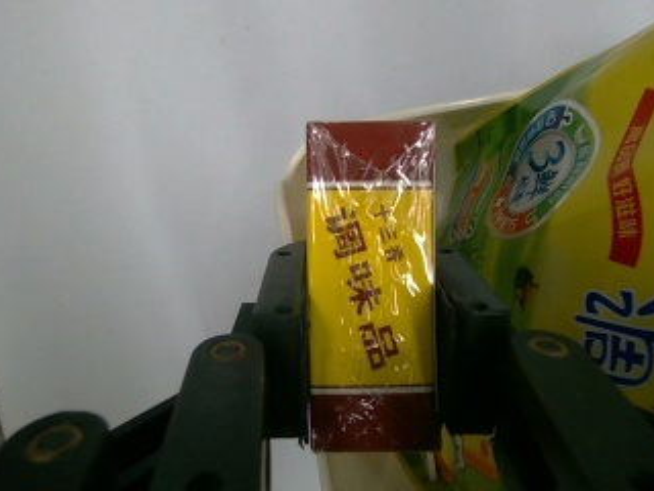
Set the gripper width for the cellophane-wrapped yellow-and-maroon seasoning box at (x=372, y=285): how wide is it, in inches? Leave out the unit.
0.9
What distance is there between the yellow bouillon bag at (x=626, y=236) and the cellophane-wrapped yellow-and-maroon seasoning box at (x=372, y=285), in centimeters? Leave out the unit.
5.5
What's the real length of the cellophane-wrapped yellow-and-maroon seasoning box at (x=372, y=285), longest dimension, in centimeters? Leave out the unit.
6.2
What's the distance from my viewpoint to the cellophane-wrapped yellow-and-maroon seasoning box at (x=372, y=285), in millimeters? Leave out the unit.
84
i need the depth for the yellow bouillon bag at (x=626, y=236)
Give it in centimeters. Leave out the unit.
9.2
